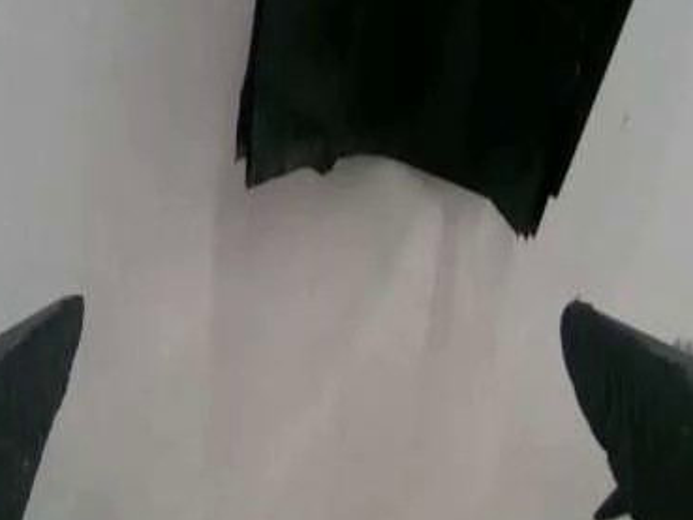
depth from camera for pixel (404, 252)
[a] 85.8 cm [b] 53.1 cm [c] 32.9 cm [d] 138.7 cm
[b]

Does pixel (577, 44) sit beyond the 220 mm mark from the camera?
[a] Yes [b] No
[a]

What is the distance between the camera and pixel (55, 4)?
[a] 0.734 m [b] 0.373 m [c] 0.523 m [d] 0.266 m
[b]

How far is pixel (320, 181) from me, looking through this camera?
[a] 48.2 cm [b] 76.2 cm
[a]

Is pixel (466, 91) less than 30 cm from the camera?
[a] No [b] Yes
[a]

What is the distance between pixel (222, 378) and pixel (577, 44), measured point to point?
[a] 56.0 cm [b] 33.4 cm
[b]

